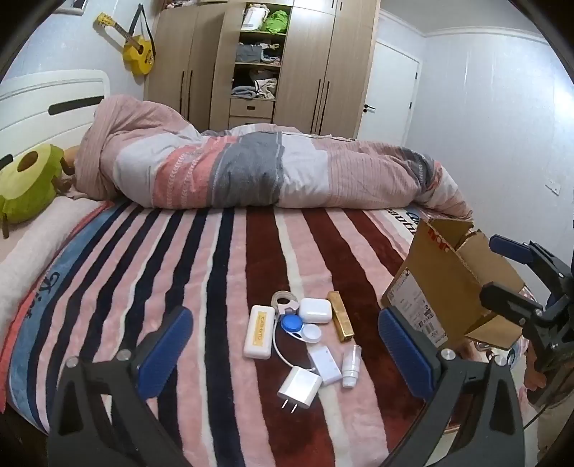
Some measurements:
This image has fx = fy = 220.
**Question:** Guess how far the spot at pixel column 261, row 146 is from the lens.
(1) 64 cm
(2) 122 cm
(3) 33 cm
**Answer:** 1

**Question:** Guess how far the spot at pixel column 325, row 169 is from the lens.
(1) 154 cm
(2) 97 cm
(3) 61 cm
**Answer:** 3

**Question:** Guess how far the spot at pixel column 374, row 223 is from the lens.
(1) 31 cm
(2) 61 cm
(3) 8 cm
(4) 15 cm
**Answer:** 2

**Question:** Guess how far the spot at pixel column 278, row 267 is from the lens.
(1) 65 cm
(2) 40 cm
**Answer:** 2

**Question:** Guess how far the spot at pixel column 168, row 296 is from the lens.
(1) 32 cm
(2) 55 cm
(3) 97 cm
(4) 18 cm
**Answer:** 1

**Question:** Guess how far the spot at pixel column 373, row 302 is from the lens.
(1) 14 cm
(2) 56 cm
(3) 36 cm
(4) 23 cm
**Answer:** 3

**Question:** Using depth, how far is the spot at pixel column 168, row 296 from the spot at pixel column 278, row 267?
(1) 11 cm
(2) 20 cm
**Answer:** 2

